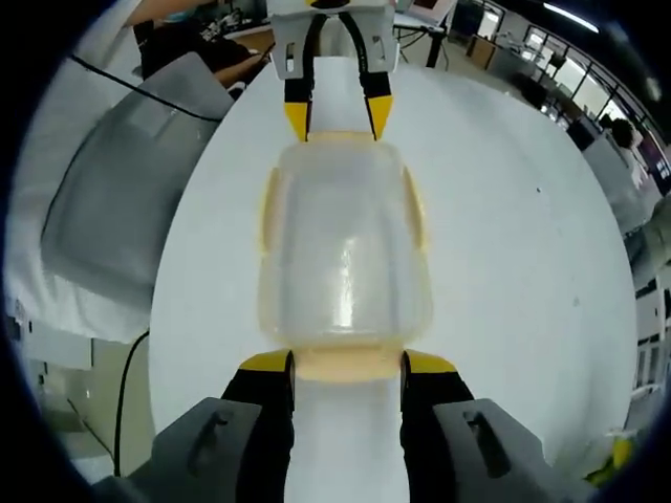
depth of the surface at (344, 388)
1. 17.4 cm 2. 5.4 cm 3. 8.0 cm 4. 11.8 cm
1
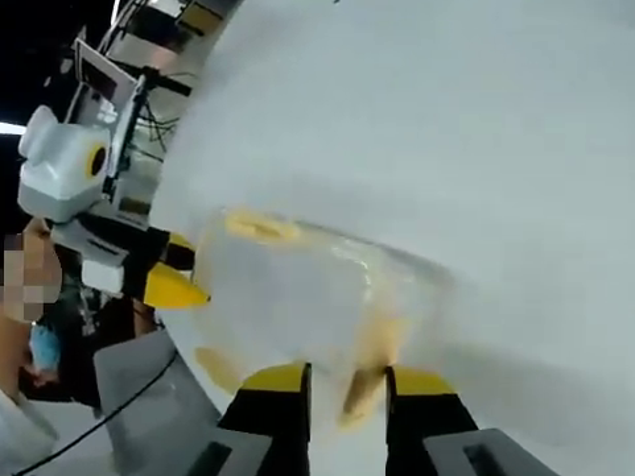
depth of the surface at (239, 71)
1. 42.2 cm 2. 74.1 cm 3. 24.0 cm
1
